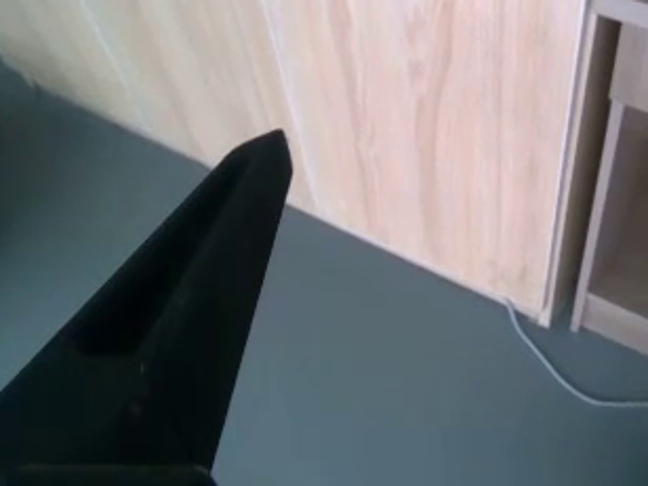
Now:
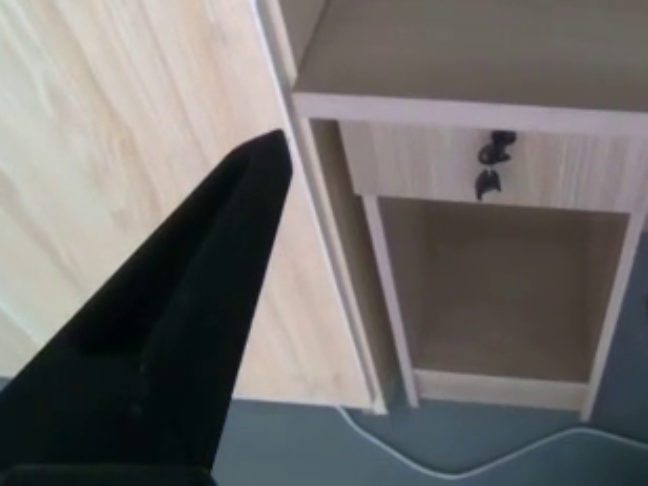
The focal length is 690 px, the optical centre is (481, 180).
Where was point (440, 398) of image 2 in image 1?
[599, 332]
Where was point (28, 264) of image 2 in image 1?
[329, 91]
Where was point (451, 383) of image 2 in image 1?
[615, 318]
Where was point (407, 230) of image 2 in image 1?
[627, 160]
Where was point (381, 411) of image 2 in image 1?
[545, 323]
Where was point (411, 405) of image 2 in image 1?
[571, 329]
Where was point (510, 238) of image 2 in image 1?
out of view
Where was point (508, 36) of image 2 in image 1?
out of view
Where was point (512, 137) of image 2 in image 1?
out of view
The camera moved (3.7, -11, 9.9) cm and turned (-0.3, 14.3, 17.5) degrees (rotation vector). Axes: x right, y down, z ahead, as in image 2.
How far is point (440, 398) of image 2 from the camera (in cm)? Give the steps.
Same point in image 1: (599, 332)
Lens distortion: small
Corrected for the turn = (599, 332) rotated by (0.3, -14.3, -17.5) degrees = (467, 310)
Shift in y = 310 - 398 = -88 px
Pixels from centre = 310 - 180 = 130 px
Depth = (focal length × move down - pixels from centre × move ahead) / shift = (690 × (-11) - 130 × 9.9) / (-88) = (-7590 - 1287) / (-88) = -8877 / (-88) = 100.9 cm
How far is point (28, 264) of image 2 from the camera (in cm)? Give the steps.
Same point in image 1: (329, 91)
Lens distortion: small
Corrected for the turn = (329, 91) rotated by (0.3, -14.3, -17.5) degrees = (113, 161)
Shift in y = 161 - 264 = -103 px
Pixels from centre = 161 - 180 = -19 px
Depth = (focal length × move down - pixels from centre × move ahead) / shift = (690 × (-11) - (-19) × 9.9) / (-103) = (-7590 - (-188.1)) / (-103) = -7401.9 / (-103) = 71.9 cm
